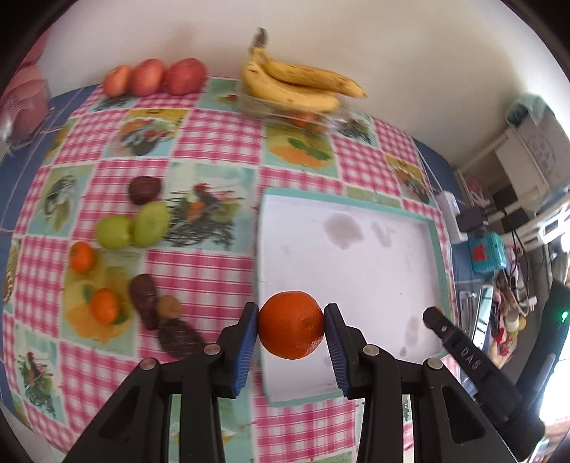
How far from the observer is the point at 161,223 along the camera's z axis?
0.20 m

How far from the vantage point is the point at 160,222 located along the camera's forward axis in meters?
0.20

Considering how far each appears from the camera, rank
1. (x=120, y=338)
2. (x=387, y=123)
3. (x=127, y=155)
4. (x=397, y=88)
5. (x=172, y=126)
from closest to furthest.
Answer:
1. (x=120, y=338)
2. (x=127, y=155)
3. (x=172, y=126)
4. (x=397, y=88)
5. (x=387, y=123)

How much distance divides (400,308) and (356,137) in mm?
327

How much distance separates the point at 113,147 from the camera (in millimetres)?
221

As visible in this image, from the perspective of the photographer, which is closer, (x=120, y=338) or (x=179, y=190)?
(x=120, y=338)

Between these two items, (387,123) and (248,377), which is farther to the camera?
(387,123)

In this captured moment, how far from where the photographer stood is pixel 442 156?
0.52m

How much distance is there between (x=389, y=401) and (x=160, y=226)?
229mm

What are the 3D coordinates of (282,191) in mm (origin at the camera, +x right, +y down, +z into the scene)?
(-7, -69, 248)

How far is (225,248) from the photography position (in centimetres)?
23.7

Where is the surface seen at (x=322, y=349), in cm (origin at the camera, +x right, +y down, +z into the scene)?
(3.9, 11.3, 23.0)

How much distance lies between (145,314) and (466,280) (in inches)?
22.02

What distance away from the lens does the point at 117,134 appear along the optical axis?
227 mm

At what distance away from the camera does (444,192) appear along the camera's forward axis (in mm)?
387

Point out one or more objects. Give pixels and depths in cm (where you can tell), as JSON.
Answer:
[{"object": "pink-checked tablecloth", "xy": [200, 278], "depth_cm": 21.8}, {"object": "white tray", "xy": [356, 271], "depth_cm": 27.4}, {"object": "clear container", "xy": [285, 114]}, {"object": "tangerine", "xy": [291, 324], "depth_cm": 10.5}]

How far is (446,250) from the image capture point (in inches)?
14.01

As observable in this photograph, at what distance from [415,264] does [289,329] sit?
0.958 ft
